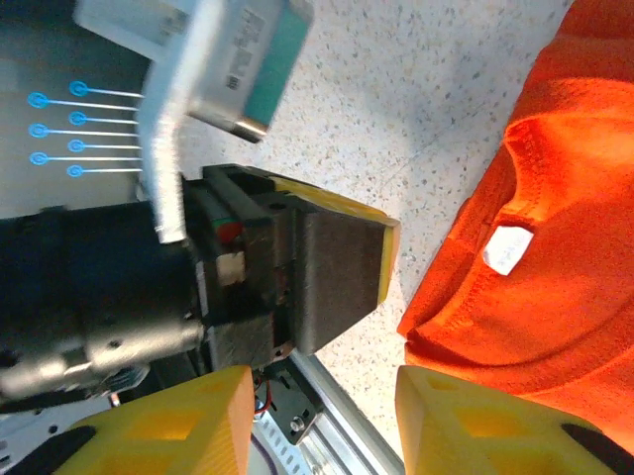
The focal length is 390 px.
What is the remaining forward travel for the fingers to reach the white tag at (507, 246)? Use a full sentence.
The along-axis distance from the fingertips to the white tag at (507, 246) works out to 10.8 centimetres.
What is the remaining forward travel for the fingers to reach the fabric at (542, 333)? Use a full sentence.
The along-axis distance from the fingertips to the fabric at (542, 333) works out to 8.4 centimetres.
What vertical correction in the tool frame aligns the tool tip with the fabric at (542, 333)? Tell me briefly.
The gripper should go 5.4 centimetres down.
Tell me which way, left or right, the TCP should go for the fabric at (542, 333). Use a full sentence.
Compared with the jaws, the fabric at (542, 333) is off to the right.
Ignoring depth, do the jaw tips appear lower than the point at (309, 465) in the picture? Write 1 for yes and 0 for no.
0.
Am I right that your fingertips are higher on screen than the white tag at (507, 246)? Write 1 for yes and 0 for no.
0.
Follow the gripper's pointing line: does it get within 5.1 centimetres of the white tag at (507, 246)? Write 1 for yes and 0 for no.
0
